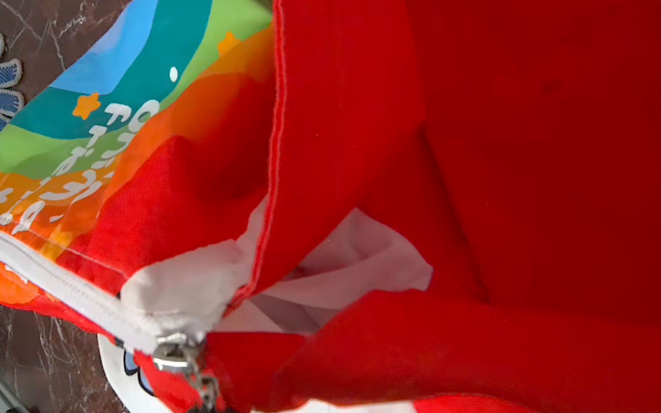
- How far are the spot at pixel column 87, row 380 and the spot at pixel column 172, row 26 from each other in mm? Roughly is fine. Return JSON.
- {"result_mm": 337}
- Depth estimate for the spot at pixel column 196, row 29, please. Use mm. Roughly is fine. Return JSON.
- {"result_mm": 199}
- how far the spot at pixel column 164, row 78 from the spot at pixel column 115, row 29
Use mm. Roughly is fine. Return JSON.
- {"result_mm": 73}
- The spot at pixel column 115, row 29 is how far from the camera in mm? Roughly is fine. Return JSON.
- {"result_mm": 237}
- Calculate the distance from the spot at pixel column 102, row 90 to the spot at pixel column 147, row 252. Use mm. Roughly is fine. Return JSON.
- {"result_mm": 150}
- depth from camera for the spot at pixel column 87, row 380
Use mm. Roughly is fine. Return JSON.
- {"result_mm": 383}
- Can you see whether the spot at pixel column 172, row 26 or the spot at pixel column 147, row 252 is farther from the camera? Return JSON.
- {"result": "spot at pixel column 172, row 26"}
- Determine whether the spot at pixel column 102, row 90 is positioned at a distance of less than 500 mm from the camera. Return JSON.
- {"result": true}
